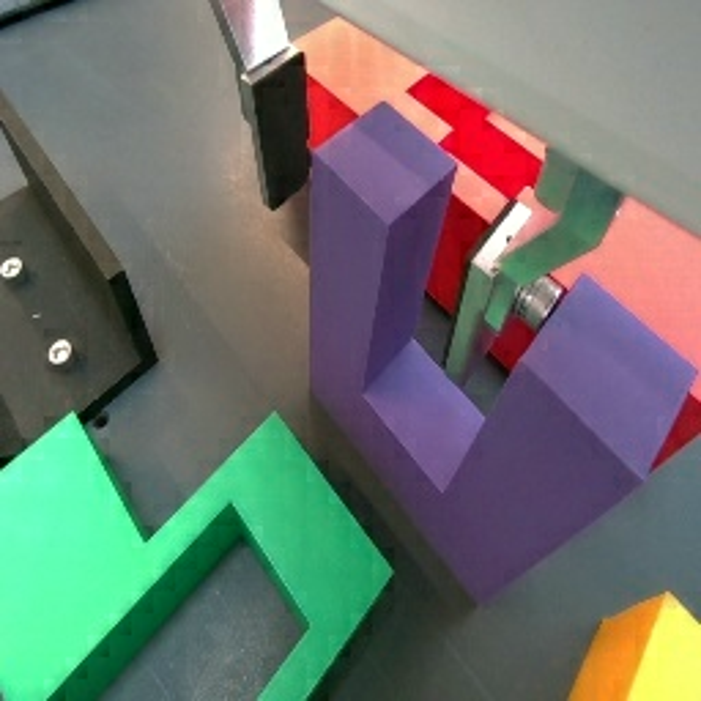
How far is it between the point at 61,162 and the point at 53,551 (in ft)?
0.643

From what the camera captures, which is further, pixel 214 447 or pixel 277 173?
pixel 214 447

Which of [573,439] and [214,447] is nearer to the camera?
[573,439]

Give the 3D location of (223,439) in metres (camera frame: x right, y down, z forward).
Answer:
(-0.053, 0.030, 0.188)

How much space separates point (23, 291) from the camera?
8.08 inches

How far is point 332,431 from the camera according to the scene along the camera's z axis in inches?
7.61

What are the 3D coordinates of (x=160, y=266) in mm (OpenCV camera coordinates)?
(-97, -33, 227)

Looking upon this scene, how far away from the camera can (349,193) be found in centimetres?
12.1

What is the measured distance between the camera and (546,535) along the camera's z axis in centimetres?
11.9

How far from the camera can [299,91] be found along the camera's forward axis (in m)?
0.133

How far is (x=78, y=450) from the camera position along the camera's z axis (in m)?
0.150

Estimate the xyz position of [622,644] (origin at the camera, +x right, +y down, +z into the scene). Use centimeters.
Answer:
(9.4, 7.4, 14.2)

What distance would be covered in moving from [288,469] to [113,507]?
59 millimetres

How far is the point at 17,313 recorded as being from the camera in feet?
0.655

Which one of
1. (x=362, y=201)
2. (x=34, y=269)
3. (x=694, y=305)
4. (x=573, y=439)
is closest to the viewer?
(x=573, y=439)

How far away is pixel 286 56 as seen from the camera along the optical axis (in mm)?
127

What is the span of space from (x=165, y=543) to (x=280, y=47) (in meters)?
0.122

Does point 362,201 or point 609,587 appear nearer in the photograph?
point 362,201

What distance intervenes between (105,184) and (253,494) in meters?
0.187

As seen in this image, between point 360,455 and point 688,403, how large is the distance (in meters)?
0.123

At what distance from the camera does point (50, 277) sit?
21.0 centimetres

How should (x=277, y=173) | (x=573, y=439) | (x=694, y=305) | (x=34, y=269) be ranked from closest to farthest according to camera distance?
(x=573, y=439) → (x=277, y=173) → (x=694, y=305) → (x=34, y=269)

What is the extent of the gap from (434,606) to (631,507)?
98 millimetres
